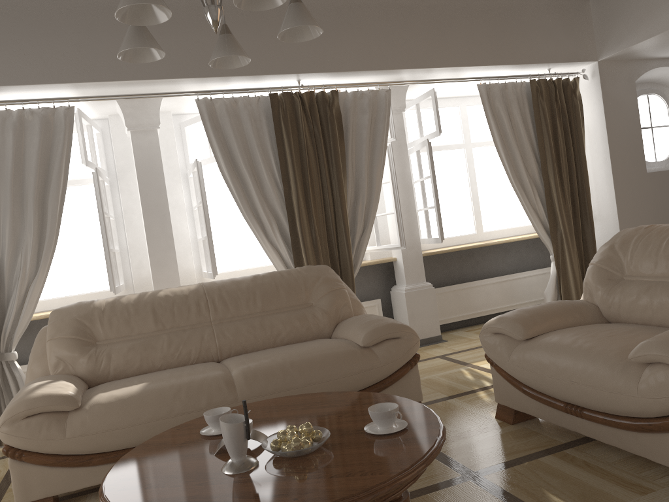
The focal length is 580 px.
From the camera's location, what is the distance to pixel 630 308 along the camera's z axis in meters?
2.74

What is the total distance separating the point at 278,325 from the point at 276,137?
155 cm

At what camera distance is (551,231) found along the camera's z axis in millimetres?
5164

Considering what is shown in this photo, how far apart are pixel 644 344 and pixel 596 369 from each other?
9.5 inches

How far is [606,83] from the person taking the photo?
5269mm

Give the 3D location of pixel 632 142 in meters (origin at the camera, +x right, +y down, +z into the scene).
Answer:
(2.76, -1.00, 5.35)

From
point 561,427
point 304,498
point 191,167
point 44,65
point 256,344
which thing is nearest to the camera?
point 304,498

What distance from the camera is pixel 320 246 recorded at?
445cm

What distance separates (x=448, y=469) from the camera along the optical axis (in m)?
2.51

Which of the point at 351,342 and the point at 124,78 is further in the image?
the point at 124,78

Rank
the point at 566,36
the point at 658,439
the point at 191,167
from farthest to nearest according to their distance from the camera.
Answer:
1. the point at 566,36
2. the point at 191,167
3. the point at 658,439

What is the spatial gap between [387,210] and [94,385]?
2.99 meters

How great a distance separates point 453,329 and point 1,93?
4.24 meters

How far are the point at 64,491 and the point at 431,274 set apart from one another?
12.5 feet

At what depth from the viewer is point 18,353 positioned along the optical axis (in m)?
4.44

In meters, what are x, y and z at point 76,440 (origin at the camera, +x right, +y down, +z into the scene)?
(-1.17, 0.86, 2.62)

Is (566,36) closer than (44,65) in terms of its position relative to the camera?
No

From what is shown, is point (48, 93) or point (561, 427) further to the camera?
point (48, 93)

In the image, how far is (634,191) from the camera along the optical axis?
5347 mm

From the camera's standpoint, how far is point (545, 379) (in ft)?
8.43

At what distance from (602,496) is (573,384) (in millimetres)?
453

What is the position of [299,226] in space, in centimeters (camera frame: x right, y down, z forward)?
(-26, -18, 430)

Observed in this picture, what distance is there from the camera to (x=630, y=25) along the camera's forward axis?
4.87m
